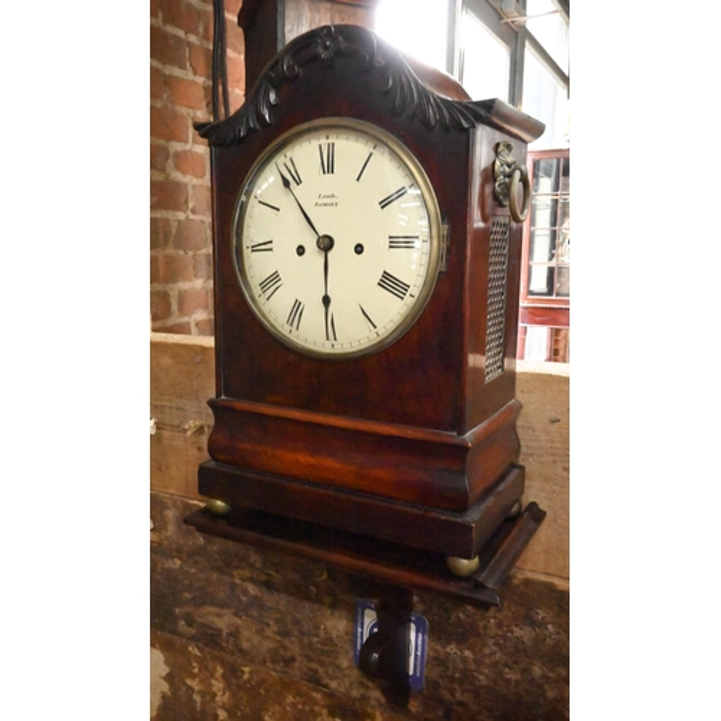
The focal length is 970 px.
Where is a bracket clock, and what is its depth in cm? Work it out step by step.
Position in the image: (368, 299)
Edges: (355, 26), (381, 541)
Size in the image = sqrt((381 - 355)**2 + (541 - 26)**2) = 516 px
Physical size ~ 46.2 cm
Distance = focal length * physical size / size in the image = 970 * 46.2 / 516 = 86.8 cm
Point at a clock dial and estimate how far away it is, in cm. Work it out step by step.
Position in the image: (338, 240)
Edges: (335, 118), (338, 355)
Size in the image = sqrt((338 - 335)**2 + (355 - 118)**2) = 237 px
Physical size ~ 21.1 cm
Distance = focal length * physical size / size in the image = 970 * 21.1 / 237 = 86.4 cm
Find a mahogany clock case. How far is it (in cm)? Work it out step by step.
Position in the image: (434, 364)
Edges: (369, 493), (374, 35)
Size in the image = sqrt((374 - 369)**2 + (493 - 35)**2) = 458 px
Physical size ~ 40.9 cm
Distance = focal length * physical size / size in the image = 970 * 40.9 / 458 = 86.6 cm
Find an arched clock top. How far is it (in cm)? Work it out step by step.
Position in the image: (390, 82)
Edges: (196, 126), (542, 126)
Size in the image = 542 - 196 = 346 px
Physical size ~ 30.0 cm
Distance = focal length * physical size / size in the image = 970 * 30.0 / 346 = 84.1 cm
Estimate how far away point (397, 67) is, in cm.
82.6
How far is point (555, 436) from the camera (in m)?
1.002
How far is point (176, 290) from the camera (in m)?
1.323
